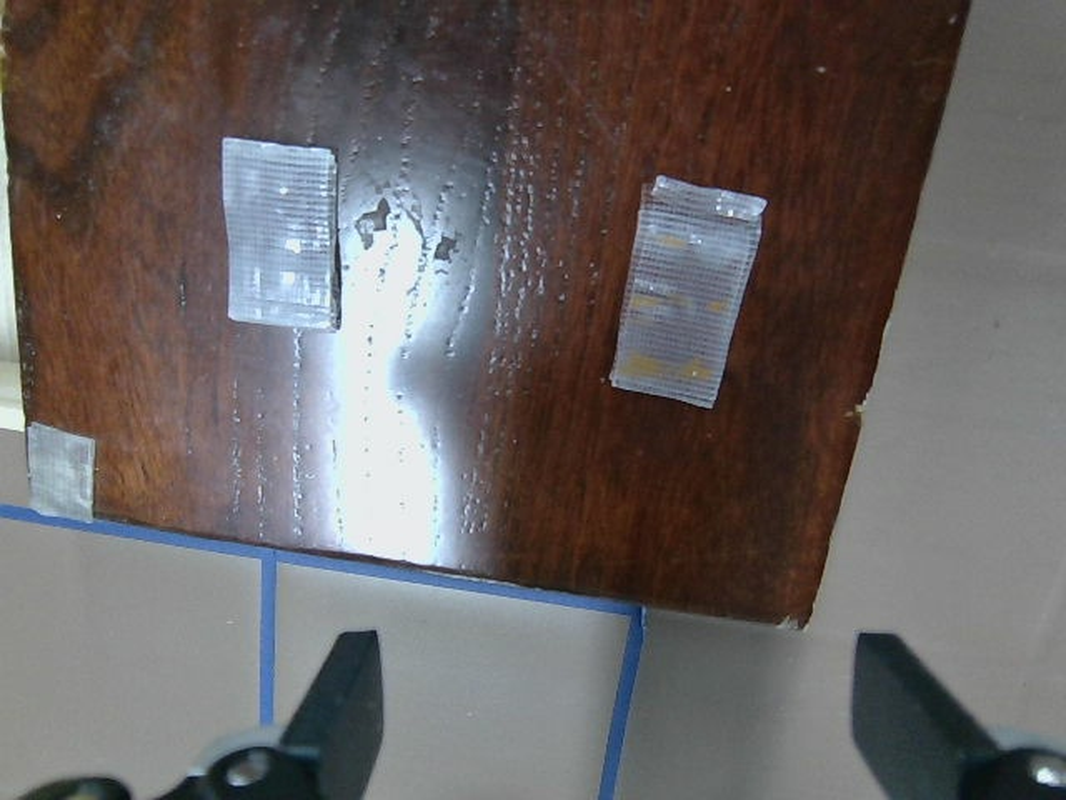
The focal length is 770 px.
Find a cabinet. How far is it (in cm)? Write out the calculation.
Pixel: (502, 250)
Opposite edges: (19, 312), (888, 312)
Apparent span = 888 - 19 = 869 px
True span ≈ 25.5 cm
Depth = focal length * true span / apparent span = 770 * 25.5 / 869 = 22.6 cm
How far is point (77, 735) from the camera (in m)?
0.541
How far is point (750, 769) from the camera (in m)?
0.504
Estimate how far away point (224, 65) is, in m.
0.208
